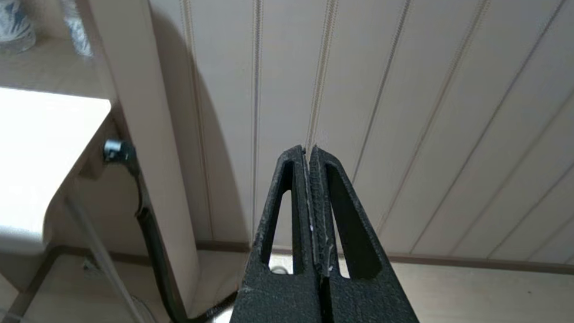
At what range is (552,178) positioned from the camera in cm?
82.2

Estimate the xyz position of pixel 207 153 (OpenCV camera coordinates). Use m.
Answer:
(-0.180, -0.018, 0.854)

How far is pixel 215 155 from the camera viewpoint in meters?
0.858

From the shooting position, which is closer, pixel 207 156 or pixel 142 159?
pixel 142 159

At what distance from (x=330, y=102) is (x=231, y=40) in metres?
0.211

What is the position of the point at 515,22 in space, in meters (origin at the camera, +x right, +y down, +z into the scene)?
(0.340, -0.208, 0.584)

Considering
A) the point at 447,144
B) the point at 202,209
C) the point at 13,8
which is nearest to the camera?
the point at 13,8

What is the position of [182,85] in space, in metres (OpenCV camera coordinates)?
(-0.201, -0.145, 0.720)

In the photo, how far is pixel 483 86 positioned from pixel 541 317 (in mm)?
837

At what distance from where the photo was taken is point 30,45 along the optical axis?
590 millimetres

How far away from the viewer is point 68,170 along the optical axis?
0.427 metres

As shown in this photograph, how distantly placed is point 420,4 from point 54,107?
1.767ft

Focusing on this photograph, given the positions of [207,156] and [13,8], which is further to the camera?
[207,156]

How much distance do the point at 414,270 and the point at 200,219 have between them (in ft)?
2.226

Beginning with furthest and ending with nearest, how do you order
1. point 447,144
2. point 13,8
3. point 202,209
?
1. point 202,209
2. point 447,144
3. point 13,8

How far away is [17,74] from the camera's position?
546 mm

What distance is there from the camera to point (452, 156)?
0.790 meters

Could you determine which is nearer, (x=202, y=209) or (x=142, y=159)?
(x=142, y=159)

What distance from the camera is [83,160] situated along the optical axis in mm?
453

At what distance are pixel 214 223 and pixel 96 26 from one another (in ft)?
2.435

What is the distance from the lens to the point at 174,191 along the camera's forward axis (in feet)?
2.598

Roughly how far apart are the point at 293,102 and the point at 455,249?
668mm

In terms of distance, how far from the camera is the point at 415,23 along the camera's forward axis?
59.6cm
